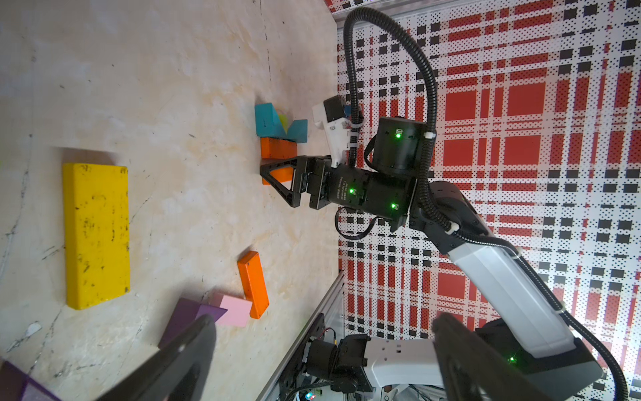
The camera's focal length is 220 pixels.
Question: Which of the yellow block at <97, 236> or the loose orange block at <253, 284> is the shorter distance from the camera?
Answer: the yellow block

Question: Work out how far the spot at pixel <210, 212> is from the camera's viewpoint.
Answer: approximately 9.9 inches

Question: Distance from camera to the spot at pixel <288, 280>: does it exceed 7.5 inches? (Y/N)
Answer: Y

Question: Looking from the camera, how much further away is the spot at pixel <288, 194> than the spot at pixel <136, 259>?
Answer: approximately 4.8 inches

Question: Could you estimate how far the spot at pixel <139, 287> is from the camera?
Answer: approximately 7.4 inches

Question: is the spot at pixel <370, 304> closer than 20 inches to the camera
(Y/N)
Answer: N

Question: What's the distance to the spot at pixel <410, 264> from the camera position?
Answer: approximately 26.9 inches

